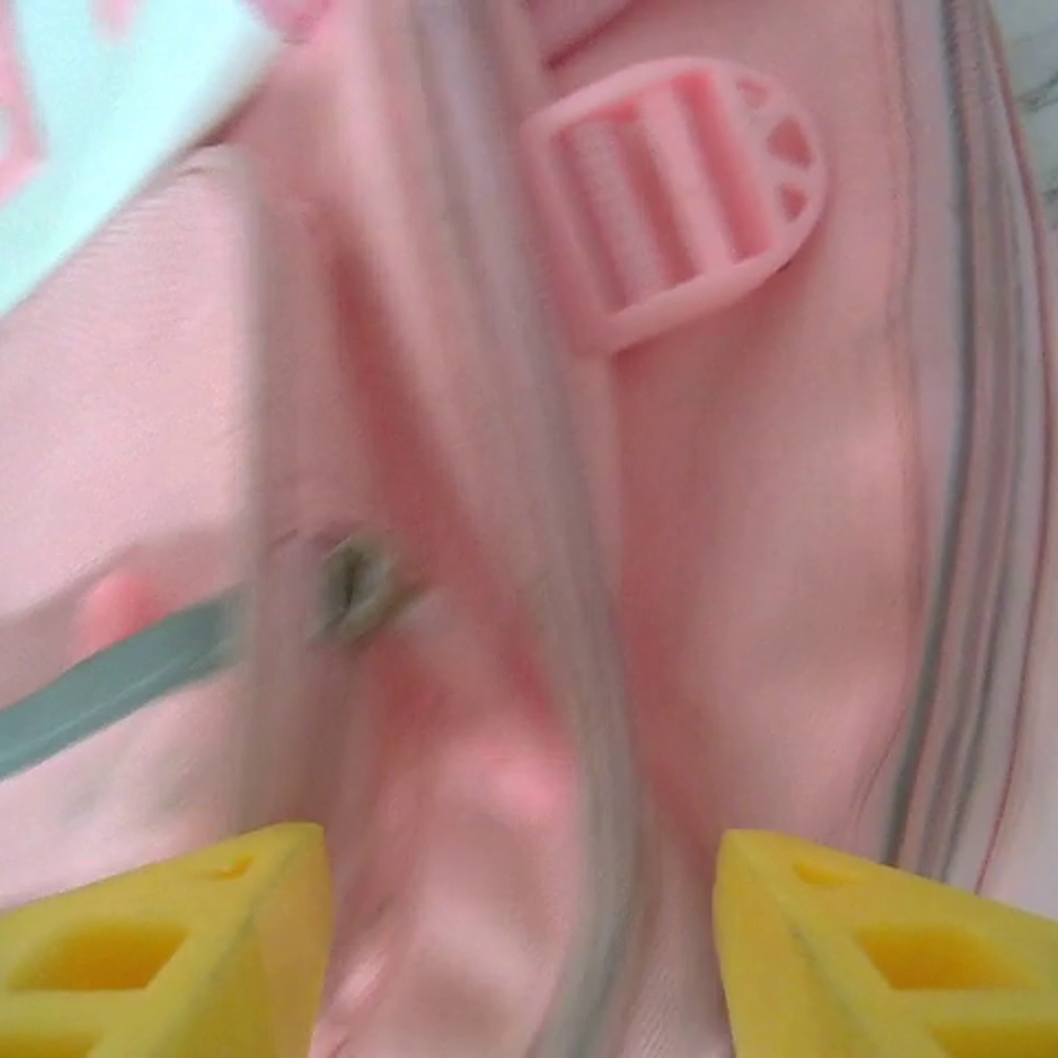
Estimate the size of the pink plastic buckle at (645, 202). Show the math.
Actual span ≈ 4.1 cm
Edges: (550, 234), (816, 145)
Span in pixels = √((816 − 550)² + (234 − 145)²) = 280 px
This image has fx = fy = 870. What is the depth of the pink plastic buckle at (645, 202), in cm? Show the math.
Distance = focal length × actual span / span in pixels = 870 × 4.1 / 280 = 12.7 cm
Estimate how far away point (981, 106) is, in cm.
13.3
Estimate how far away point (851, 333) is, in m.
0.13
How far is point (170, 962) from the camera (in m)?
0.06
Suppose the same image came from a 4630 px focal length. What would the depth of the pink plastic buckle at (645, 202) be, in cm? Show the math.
Distance = focal length × actual span / span in pixels = 4630 × 4.1 / 280 = 67.8 cm
